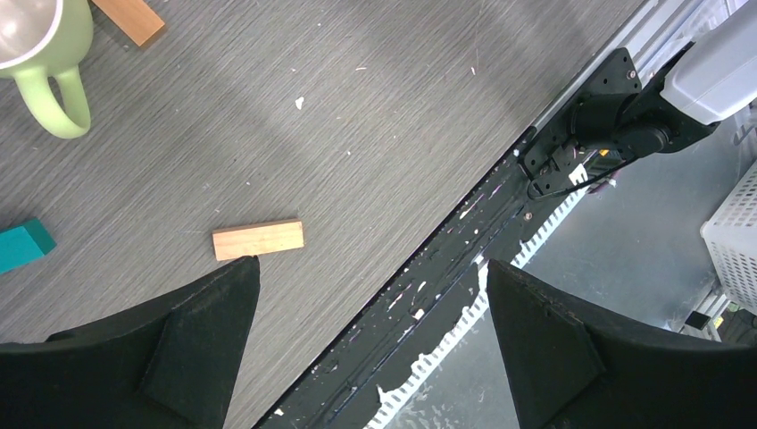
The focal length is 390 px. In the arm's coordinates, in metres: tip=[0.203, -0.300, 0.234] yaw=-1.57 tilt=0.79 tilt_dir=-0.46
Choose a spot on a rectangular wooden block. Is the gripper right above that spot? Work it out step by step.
Rectangular wooden block: at (261, 239)
Going straight down, the gripper lands at: (276, 195)
Offset right in the image: about -0.017 m
Offset up in the image: about -0.036 m
Image right, in the arm's axes = (cos(yaw), sin(yaw)) = (cos(-1.57), sin(-1.57)) = (0.001, -1.000)
Image up, in the arm's axes = (-sin(yaw), cos(yaw)) = (1.000, 0.001)
Move = offset right * image right + offset up * image up = -0.017 * (0.001, -1.000) + (-0.036) * (1.000, 0.001) = (-0.036, 0.017) m
Target = tip + move = (0.203, -0.300) + (-0.036, 0.017) = (0.167, -0.283) m
Length of the move = sqrt((-0.036)^2 + 0.017^2) = 0.040 m
Lined up (within 0.02 m)? 0.040 >= 0.02, so no
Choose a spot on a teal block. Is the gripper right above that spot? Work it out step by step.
Teal block: at (27, 243)
Going straight down, the gripper lands at: (276, 195)
Offset right in the image: about -0.172 m
Offset up in the image: about -0.021 m
Image right, in the arm's axes = (cos(yaw), sin(yaw)) = (cos(-1.57), sin(-1.57)) = (0.001, -1.000)
Image up, in the arm's axes = (-sin(yaw), cos(yaw)) = (1.000, 0.001)
Move = offset right * image right + offset up * image up = -0.172 * (0.001, -1.000) + (-0.021) * (1.000, 0.001) = (-0.021, 0.172) m
Target = tip + move = (0.203, -0.300) + (-0.021, 0.172) = (0.182, -0.128) m
Length of the move = sqrt((-0.021)^2 + 0.172^2) = 0.173 m
Lined up (within 0.02 m)? 0.173 >= 0.02, so no
